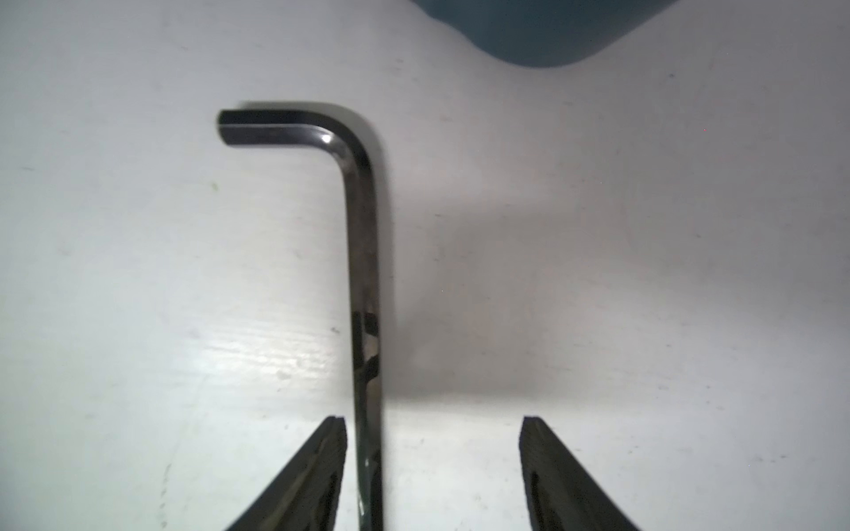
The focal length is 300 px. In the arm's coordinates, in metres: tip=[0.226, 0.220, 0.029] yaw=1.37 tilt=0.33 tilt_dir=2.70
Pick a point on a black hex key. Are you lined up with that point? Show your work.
Black hex key: at (364, 253)
Going straight down, the gripper lands at: (422, 387)
Error right in the picture ≈ -0.022 m
Error up in the picture ≈ 0.052 m
Picture right, in the arm's axes = (cos(yaw), sin(yaw)) = (cos(1.37), sin(1.37)) = (0.199, 0.980)
Picture up, in the arm's axes = (-sin(yaw), cos(yaw)) = (-0.980, 0.199)
Move = error right · picture right + error up · picture up = -0.022 · (0.199, 0.980) + 0.052 · (-0.980, 0.199) = (-0.055, -0.011) m
Goal = tip + move = (0.226, 0.220) + (-0.055, -0.011) = (0.171, 0.209) m
Length of the move = √((-0.055)² + (-0.011)²) = 0.056 m
Lined up (within 0.02 m)? 0.056 ≥ 0.02, so no
